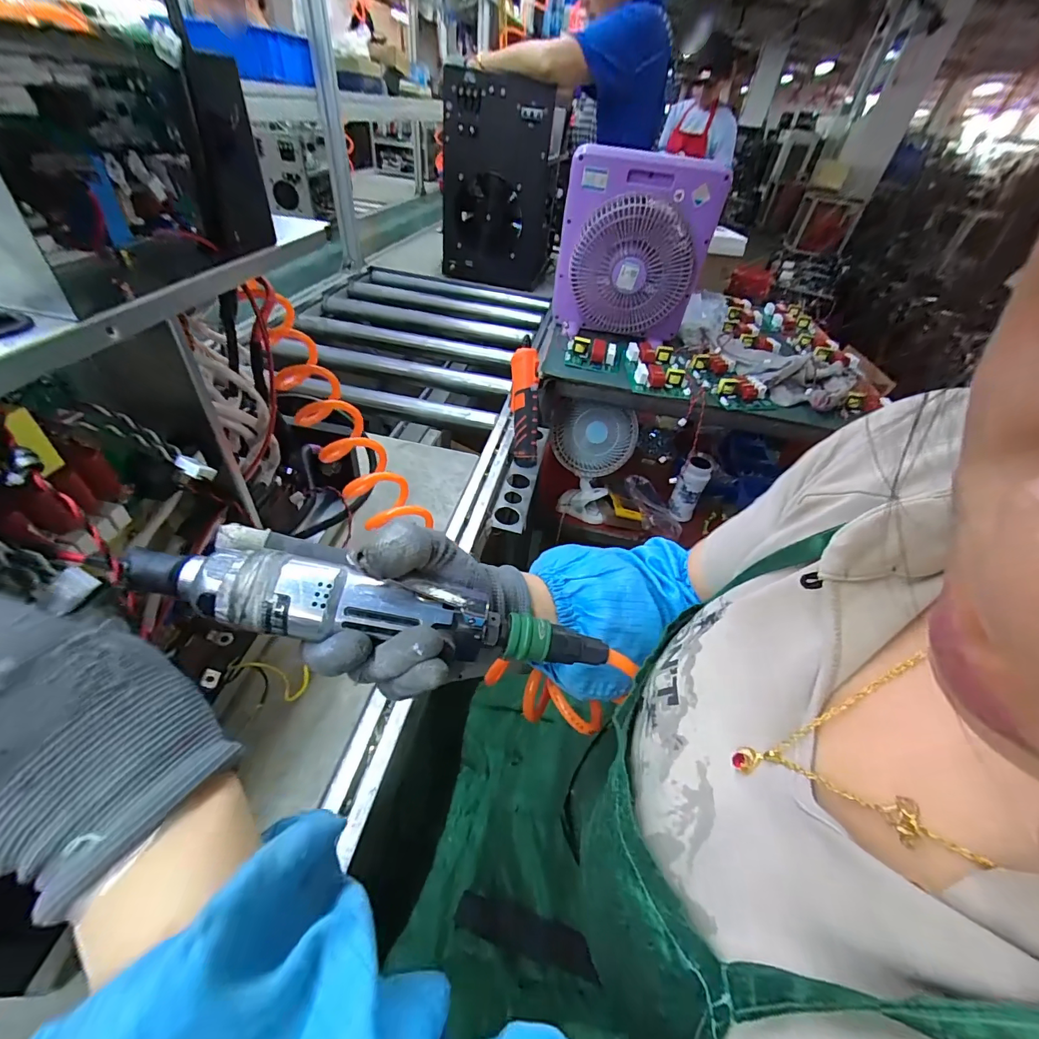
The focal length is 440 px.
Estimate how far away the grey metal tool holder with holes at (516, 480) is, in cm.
74.0
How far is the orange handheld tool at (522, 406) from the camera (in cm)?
75.7
